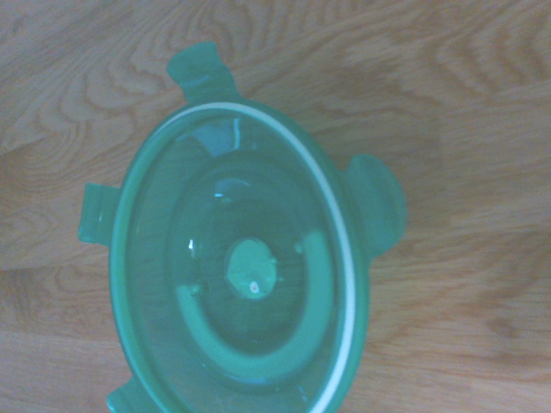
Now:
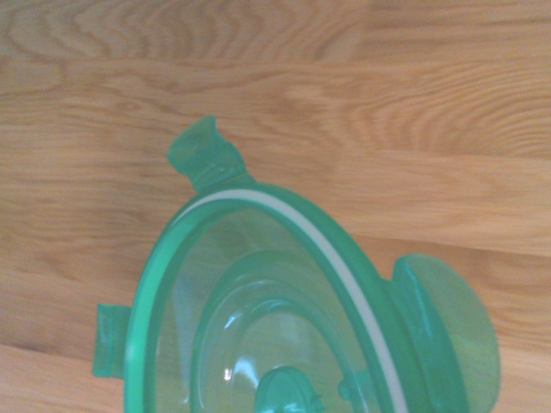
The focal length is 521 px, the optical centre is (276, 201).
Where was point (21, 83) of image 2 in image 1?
[104, 142]
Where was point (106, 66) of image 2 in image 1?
[164, 99]
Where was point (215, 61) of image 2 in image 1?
[261, 51]
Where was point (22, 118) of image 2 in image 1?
[110, 178]
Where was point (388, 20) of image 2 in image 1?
out of view
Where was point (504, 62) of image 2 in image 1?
out of view
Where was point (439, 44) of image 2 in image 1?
out of view
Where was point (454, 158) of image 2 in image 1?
out of view
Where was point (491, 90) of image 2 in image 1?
out of view
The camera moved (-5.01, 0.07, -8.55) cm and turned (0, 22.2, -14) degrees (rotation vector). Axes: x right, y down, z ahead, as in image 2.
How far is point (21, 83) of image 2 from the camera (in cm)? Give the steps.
Match in image 1: (104, 142)
Lens distortion: small
Without the rotation = (104, 142) rotated by (0, -22.2, 14) degrees = (-139, 50)
Parallax in x = -139 - 21 = -160 px
Pixels from centre = -139 - 276 = -415 px
Depth = (focal length * move right - pixels from centre * move ahead) / parallax = (521 * (-5.01) - (-415) * (-8.55)) / (-160) = (-2610.21 - 3548.25) / (-160) = -6158.46 / (-160) = 38.5 cm
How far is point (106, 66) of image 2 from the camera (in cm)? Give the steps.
Match in image 1: (164, 99)
Lens distortion: small
Without the rotation = (164, 99) rotated by (0, -22.2, 14) degrees = (-41, 26)
Parallax in x = -41 - 106 = -147 px
Pixels from centre = -41 - 276 = -317 px
Depth = (focal length * move right - pixels from centre * move ahead) / parallax = (521 * (-5.01) - (-317) * (-8.55)) / (-147) = (-2610.21 - 2710.35) / (-147) = -5320.56 / (-147) = 36.2 cm
